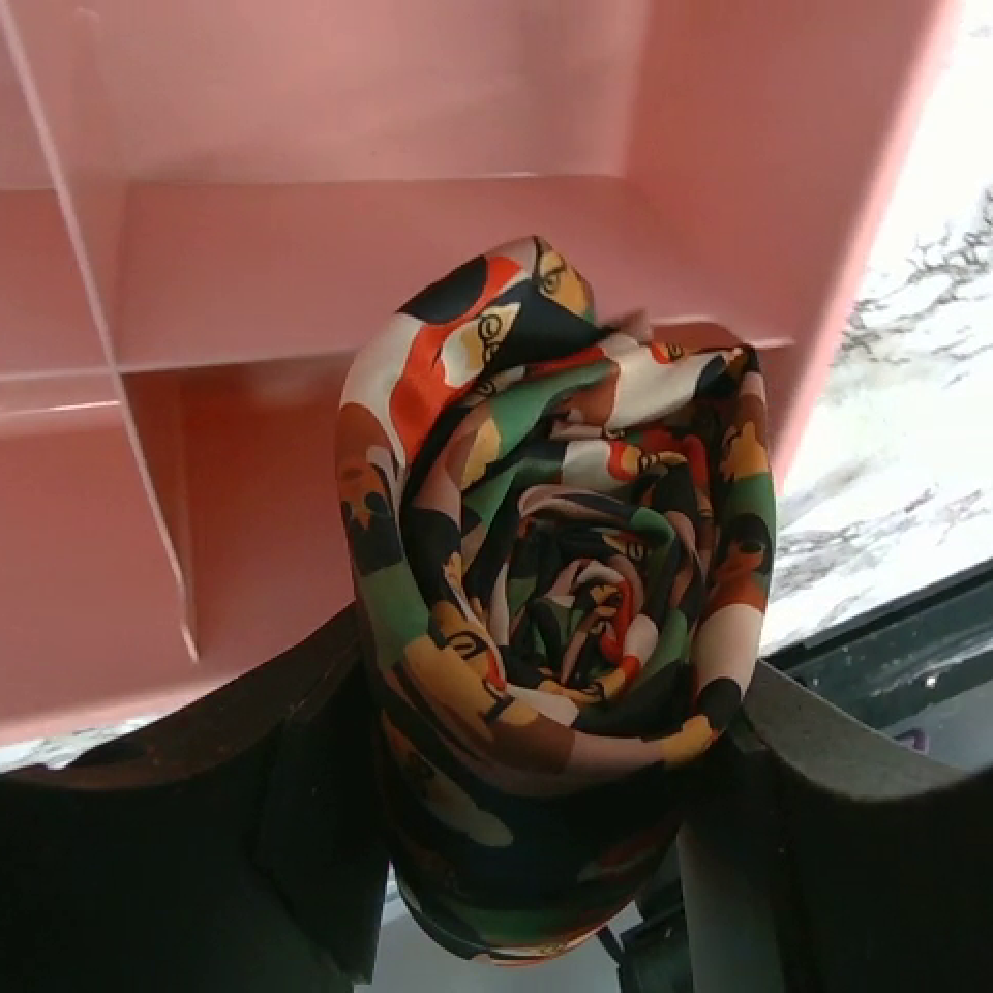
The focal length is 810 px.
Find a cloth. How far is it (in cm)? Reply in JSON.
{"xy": [557, 501], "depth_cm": 10.9}
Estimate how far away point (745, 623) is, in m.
0.096
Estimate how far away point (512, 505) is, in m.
0.108
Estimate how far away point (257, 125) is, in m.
0.166
